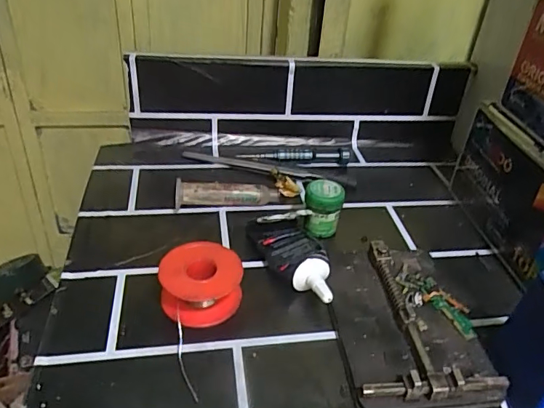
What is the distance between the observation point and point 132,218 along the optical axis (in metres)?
0.40

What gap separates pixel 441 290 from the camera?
336 mm

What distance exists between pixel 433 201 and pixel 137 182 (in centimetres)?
27.6

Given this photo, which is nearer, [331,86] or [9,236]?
[331,86]

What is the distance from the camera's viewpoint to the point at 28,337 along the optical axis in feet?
3.41

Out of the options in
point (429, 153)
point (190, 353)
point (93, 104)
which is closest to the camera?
point (190, 353)

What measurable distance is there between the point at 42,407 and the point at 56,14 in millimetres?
884

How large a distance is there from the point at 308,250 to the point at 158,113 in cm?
22.2

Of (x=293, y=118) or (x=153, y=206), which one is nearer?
(x=153, y=206)

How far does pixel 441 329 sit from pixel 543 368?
70 millimetres

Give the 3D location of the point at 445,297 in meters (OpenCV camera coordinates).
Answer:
(0.121, 0.065, 0.332)

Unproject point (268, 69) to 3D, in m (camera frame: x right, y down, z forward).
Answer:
(-0.003, -0.133, 0.474)

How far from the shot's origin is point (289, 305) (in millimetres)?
336

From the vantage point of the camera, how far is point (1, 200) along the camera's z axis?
1147 millimetres

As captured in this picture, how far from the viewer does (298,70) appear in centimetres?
48.3

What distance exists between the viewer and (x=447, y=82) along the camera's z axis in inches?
20.15

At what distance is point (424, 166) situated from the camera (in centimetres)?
50.9

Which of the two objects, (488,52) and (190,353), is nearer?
(190,353)

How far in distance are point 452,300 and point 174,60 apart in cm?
32.3

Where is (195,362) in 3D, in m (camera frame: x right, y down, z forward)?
(-0.046, 0.096, 0.296)

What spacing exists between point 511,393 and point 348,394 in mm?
93

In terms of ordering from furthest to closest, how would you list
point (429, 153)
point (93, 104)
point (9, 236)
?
point (9, 236), point (93, 104), point (429, 153)

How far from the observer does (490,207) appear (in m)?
0.39
